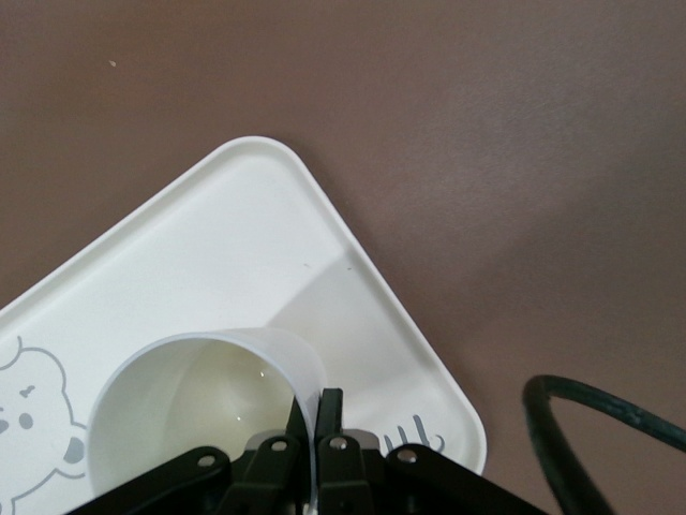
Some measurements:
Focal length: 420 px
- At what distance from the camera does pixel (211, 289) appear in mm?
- Approx. 233 millimeters.
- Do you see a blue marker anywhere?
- No.
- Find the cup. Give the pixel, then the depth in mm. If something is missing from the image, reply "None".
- (183, 412), 192 millimeters
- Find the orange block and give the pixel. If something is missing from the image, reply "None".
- None
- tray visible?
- Yes.
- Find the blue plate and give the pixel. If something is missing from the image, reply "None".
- None
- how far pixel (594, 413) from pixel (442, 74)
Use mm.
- Approx. 198 millimeters.
